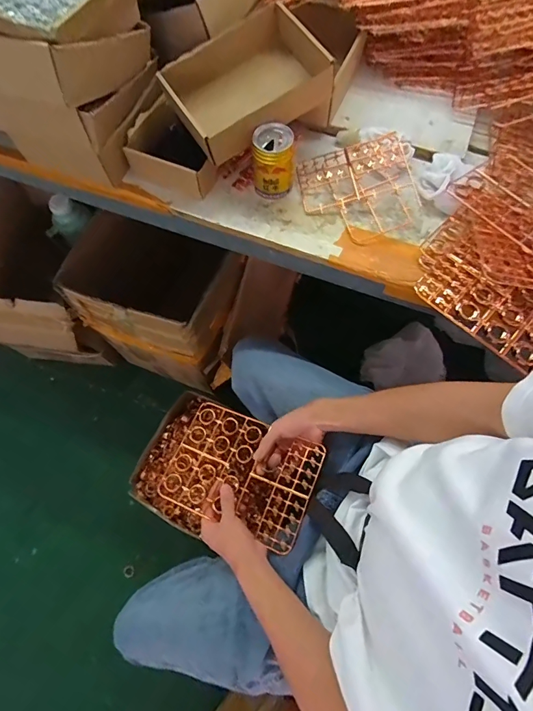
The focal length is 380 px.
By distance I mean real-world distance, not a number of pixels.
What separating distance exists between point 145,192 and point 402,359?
81.7cm

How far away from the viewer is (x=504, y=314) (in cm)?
51.1

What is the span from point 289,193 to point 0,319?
79.3 centimetres

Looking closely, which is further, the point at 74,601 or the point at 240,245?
the point at 74,601

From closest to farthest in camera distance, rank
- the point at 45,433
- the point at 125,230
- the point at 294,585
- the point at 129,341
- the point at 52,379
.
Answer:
the point at 294,585, the point at 125,230, the point at 129,341, the point at 45,433, the point at 52,379

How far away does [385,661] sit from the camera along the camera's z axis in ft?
0.931

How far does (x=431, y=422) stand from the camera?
1.489ft

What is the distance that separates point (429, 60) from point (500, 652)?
0.813 meters

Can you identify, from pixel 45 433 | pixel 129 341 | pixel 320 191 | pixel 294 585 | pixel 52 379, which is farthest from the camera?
pixel 52 379

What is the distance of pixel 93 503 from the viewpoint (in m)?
1.052

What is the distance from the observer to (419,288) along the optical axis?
0.527 m

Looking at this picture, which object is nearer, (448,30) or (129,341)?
(448,30)

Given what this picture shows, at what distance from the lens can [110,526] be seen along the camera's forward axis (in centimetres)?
104.9

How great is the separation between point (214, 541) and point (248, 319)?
2.508ft

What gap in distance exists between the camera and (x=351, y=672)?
30.9 cm

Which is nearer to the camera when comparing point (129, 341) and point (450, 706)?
point (450, 706)

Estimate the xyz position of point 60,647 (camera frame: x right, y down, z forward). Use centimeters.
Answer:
(-52.6, 74.4, 97.1)

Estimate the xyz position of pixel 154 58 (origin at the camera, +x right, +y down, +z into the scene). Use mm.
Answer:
(-177, -468, 600)

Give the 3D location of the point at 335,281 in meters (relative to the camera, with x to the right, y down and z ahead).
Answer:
(0.112, -0.122, 0.623)

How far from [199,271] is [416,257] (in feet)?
1.435

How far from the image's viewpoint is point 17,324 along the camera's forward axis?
953 mm

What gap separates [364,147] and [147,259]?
449 mm

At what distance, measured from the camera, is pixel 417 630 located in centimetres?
26.6
